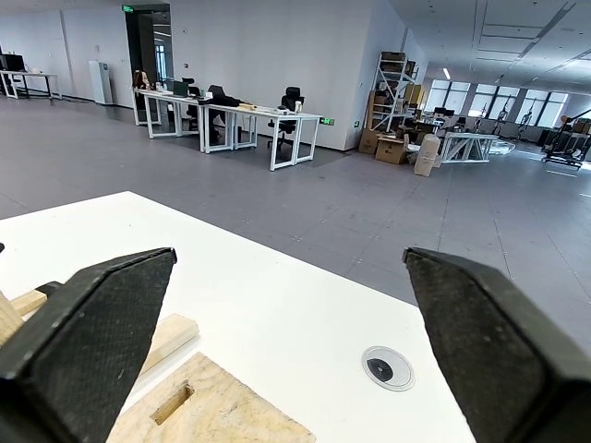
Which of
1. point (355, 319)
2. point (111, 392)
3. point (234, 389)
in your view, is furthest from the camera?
point (355, 319)

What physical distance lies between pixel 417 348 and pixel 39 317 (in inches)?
15.00

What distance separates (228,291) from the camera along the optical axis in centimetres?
40.7

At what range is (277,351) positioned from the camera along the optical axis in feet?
1.06

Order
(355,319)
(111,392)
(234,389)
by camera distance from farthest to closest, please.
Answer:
(355,319) > (234,389) > (111,392)

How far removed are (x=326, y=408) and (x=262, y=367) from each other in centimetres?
7.6

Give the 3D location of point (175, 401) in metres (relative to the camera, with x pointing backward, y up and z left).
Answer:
(-0.241, -0.138, 0.099)

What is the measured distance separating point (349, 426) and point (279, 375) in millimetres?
82

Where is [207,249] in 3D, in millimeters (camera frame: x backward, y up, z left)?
(-498, -18, 151)

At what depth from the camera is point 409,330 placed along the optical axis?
0.38 m

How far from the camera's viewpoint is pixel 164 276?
92 millimetres

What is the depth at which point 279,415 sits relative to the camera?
9.30 inches

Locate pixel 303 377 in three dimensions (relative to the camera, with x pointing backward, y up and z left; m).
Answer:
(-0.299, -0.148, -0.012)

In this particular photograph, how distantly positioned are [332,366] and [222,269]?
9.10 inches

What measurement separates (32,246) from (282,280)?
1.337ft

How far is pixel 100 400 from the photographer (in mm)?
60

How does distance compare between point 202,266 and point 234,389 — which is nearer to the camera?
point 234,389

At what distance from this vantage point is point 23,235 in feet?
1.56

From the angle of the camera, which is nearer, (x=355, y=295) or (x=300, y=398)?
(x=300, y=398)

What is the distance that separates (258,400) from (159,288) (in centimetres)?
20.1

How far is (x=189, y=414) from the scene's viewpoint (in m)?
0.23

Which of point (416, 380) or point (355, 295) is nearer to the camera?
point (416, 380)

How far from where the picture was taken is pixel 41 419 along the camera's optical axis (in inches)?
1.85
